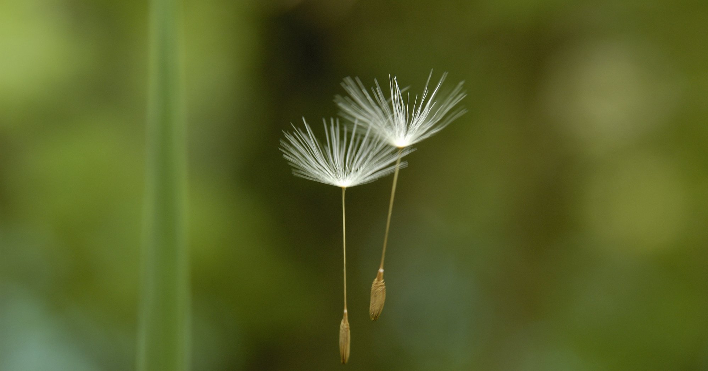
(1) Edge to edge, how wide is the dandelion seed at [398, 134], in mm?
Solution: Approx. 9 mm.
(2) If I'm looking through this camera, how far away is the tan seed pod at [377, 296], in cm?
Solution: Approx. 3.8 cm.
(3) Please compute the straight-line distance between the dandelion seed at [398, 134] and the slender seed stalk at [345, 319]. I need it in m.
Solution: Approx. 0.015 m.
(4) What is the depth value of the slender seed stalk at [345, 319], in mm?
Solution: Approx. 37 mm.
